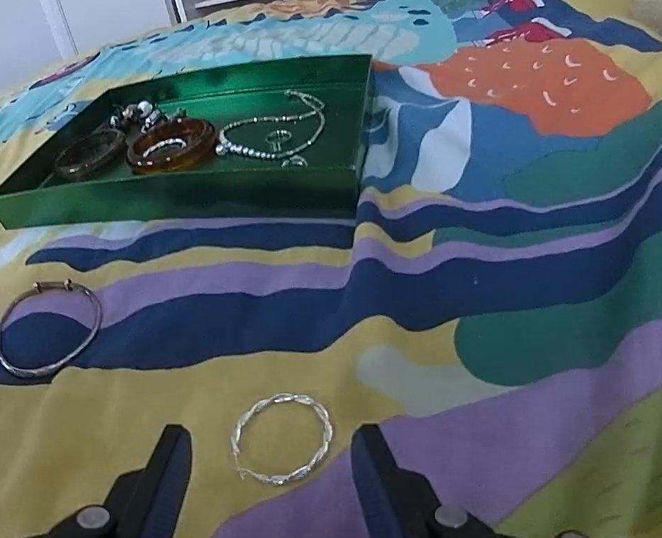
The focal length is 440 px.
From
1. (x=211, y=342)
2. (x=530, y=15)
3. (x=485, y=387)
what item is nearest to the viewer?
(x=485, y=387)

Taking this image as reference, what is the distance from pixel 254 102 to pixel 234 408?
0.319 m

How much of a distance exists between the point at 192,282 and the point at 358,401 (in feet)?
0.376

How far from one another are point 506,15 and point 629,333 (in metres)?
0.535

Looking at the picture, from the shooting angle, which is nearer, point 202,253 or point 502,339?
point 502,339

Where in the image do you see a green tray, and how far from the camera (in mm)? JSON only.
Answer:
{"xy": [179, 199], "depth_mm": 259}

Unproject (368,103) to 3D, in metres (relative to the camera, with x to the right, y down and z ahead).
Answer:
(0.031, -0.124, 0.310)

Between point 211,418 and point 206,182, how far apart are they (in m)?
0.141

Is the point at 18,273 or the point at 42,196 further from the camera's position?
the point at 42,196

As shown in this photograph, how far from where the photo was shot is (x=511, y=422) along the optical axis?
142mm

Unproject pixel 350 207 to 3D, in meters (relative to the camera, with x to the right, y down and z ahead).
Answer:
(0.011, -0.035, 0.247)

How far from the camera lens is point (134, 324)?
0.207 meters

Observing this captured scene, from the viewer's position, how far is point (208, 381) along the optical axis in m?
0.178

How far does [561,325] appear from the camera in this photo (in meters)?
0.167

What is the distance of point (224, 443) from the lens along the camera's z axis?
15.6 centimetres

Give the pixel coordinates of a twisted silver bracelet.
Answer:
(281, 438)

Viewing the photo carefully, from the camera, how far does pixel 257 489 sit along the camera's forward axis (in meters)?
0.139

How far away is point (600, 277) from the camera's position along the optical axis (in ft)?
0.589

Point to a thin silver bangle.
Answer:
(47, 335)

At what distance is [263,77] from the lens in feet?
1.339
